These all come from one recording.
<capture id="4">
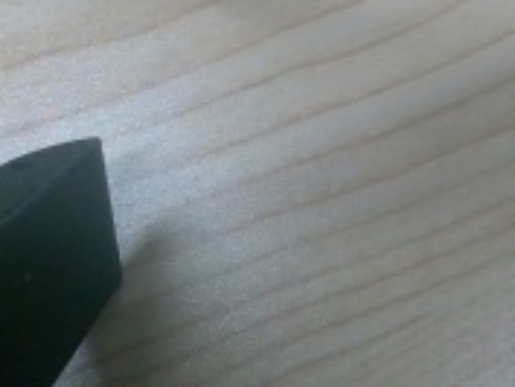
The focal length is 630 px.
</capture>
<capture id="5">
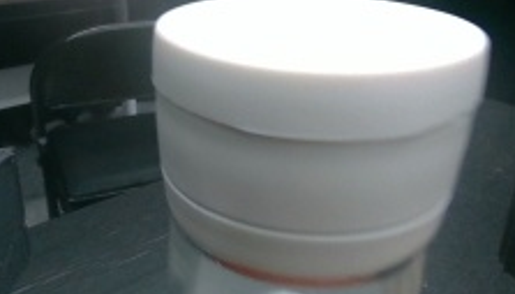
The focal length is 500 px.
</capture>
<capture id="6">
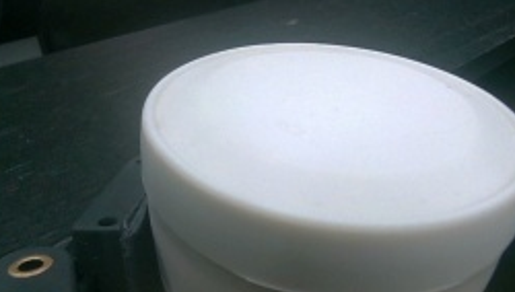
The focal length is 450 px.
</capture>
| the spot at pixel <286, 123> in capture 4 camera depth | 14cm |
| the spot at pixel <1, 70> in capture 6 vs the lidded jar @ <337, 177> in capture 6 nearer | the lidded jar @ <337, 177> in capture 6 |
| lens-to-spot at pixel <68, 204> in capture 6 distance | 15cm |
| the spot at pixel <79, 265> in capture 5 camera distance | 21cm |
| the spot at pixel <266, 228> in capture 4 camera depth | 13cm |
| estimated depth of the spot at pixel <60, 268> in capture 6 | 7cm |
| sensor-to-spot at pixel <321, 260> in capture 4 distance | 13cm |
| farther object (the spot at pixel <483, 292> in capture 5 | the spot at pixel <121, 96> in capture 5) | the spot at pixel <121, 96> in capture 5 |
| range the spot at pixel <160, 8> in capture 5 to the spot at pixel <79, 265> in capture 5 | 201cm |
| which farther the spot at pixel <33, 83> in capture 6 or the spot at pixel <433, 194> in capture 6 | the spot at pixel <33, 83> in capture 6 |
